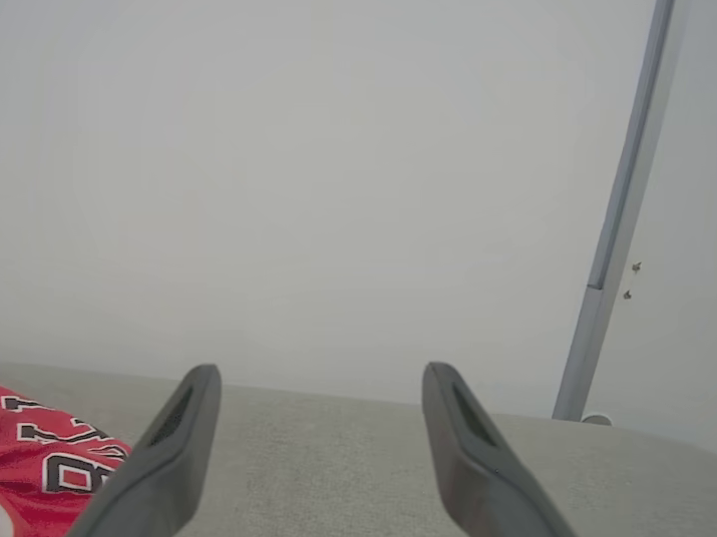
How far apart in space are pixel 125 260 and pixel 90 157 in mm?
132

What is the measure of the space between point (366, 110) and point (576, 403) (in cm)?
51.7

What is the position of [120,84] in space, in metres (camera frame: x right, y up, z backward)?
(-0.273, 0.212, -0.561)

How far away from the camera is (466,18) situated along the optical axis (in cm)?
55.8

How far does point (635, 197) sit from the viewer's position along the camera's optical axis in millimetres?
676

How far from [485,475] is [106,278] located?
0.644 meters

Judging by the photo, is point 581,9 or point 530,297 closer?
point 581,9

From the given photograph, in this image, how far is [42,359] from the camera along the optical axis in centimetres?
64.8

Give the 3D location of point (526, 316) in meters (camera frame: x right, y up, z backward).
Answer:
(0.209, -0.061, -0.649)

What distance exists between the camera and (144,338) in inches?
25.41

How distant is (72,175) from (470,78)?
47.9 centimetres

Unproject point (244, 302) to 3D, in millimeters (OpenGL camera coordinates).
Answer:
(-148, -44, -636)

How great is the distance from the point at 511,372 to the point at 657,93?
1.223ft

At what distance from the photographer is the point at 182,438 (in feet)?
0.269

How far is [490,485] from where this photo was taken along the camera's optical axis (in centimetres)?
7.6

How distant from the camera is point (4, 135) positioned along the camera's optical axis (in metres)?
0.571

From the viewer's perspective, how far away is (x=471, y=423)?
90 mm

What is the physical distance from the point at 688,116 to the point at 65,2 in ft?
2.431

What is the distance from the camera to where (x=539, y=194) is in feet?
1.997

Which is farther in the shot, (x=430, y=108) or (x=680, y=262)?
(x=680, y=262)
